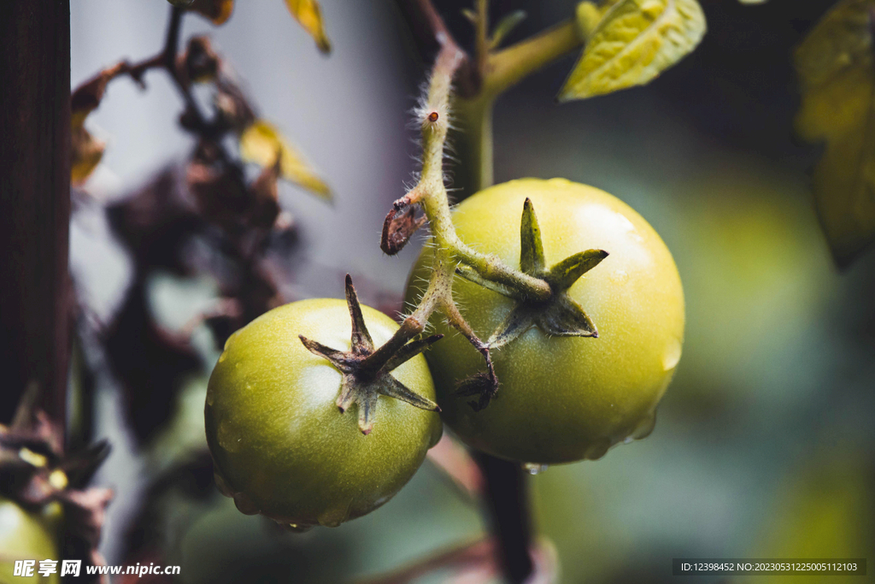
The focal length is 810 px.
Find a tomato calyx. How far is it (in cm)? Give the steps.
Pixel: (533, 310)
Opposite edges: (473, 408), (585, 250)
Span in the image = sqrt((585 - 473)**2 + (408 - 250)**2) = 194 px
Actual span ~ 3.7 cm
Depth = focal length * actual span / span in the image = 810 * 3.7 / 194 = 15.4 cm
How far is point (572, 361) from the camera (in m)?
0.158
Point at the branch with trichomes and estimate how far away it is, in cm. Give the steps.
Pixel: (445, 233)
Opposite edges: (445, 39), (477, 407)
Span in the image = sqrt((477 - 445)**2 + (407 - 39)**2) = 369 px
Actual span ~ 7.0 cm
Depth = focal length * actual span / span in the image = 810 * 7.0 / 369 = 15.4 cm
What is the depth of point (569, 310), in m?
0.156
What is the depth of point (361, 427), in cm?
14.5
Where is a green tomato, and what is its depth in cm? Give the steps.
Pixel: (556, 368)
Opposite edges: (546, 463), (580, 186)
Span in the image = sqrt((580 - 546)**2 + (463 - 186)**2) = 279 px
Actual span ~ 5.6 cm
Depth = focal length * actual span / span in the image = 810 * 5.6 / 279 = 16.3 cm
